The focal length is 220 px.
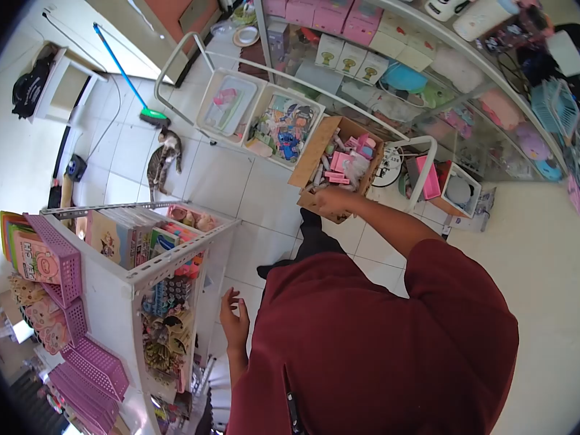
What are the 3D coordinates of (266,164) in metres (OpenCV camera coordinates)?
(-0.154, -0.337, 1.400)

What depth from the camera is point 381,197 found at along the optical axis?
4.270ft

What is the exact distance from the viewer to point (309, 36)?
580mm

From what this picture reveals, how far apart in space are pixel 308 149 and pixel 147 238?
64.8 centimetres

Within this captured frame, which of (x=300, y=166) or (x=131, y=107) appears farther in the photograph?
(x=131, y=107)

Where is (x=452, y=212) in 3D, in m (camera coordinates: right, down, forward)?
(1.170, -0.028, 1.299)

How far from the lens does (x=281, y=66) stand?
859mm

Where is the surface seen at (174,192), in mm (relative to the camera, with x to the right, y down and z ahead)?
(-775, -163, 1343)

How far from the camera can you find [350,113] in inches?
43.72

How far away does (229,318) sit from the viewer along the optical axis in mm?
507

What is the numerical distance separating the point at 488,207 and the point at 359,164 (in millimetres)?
920

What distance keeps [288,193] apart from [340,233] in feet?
1.43

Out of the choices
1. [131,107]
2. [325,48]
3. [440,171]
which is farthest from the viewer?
[131,107]

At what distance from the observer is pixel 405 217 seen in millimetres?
426

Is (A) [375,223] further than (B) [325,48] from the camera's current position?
No

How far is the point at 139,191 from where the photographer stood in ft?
4.37

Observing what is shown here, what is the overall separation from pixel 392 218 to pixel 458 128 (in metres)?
0.73

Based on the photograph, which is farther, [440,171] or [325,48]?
[440,171]

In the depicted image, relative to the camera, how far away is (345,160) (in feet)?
2.73

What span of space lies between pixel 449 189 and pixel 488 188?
0.32 metres

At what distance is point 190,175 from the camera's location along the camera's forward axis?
4.392ft

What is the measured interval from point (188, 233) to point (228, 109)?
0.57 meters

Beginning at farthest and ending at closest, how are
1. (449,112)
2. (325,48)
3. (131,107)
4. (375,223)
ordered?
(131,107) → (449,112) → (325,48) → (375,223)
